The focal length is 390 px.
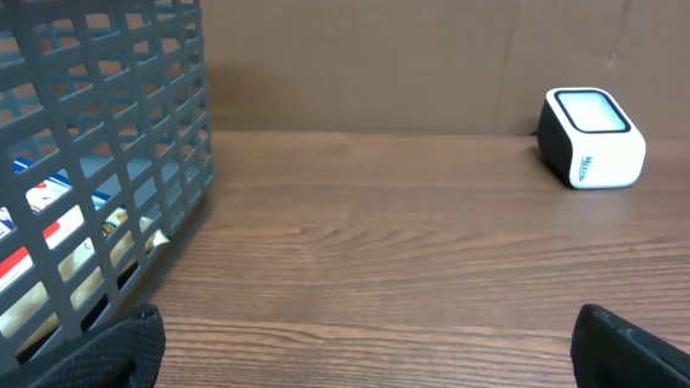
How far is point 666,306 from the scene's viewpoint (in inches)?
11.99

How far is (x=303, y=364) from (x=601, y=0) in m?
0.573

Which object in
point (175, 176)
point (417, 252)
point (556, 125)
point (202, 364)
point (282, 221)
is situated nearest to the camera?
point (202, 364)

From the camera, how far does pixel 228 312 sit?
1.040ft

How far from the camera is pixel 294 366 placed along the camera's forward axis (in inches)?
10.79

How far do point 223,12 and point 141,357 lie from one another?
1.869ft

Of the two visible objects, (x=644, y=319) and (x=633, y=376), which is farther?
(x=644, y=319)

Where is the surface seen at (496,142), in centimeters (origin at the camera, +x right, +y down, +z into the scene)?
(22.8, -7.7, 57.8)

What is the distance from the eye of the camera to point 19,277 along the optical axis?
0.606 ft

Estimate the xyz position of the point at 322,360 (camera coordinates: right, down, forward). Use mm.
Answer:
(-15, 117, 277)

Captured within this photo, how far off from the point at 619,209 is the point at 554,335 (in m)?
0.221

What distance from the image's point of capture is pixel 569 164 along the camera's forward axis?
0.451m

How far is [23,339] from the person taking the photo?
0.628ft

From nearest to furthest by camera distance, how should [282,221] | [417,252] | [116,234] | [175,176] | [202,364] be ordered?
[116,234] < [202,364] < [175,176] < [417,252] < [282,221]

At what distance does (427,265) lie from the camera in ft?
1.169

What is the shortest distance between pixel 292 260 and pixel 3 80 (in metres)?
0.249

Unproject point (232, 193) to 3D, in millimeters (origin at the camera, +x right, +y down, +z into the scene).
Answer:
(-133, -1, 471)

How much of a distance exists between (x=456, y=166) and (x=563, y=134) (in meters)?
0.133

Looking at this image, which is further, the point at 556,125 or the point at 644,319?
the point at 556,125

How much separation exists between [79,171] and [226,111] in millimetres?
447

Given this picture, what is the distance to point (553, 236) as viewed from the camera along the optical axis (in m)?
0.385

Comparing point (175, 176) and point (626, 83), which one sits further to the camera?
point (626, 83)

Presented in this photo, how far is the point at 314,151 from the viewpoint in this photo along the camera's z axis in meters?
0.568
